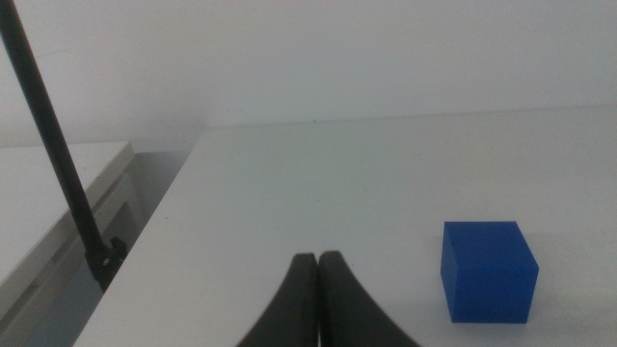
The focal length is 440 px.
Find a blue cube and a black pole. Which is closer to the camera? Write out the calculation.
Blue cube: at (489, 265), depth: about 28.0 cm
Black pole: at (101, 255), depth: about 46.7 cm
Compare the depths: 28.0 < 46.7
Closer: blue cube
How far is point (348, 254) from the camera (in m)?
0.373
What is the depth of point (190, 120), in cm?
63.4
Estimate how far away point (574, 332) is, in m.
0.288
